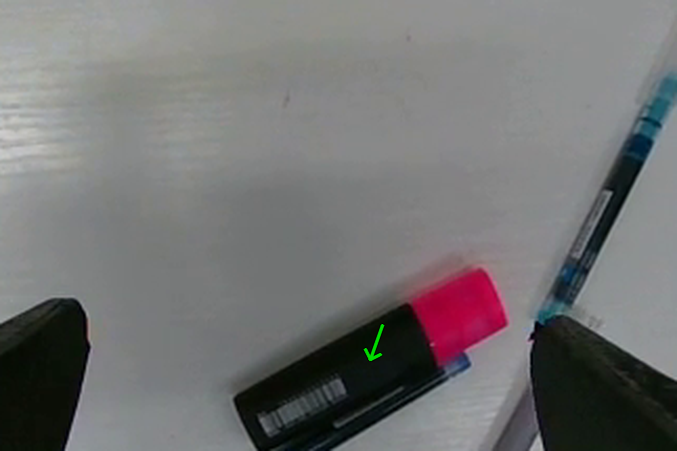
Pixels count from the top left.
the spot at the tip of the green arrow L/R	right
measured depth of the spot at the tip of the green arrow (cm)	30
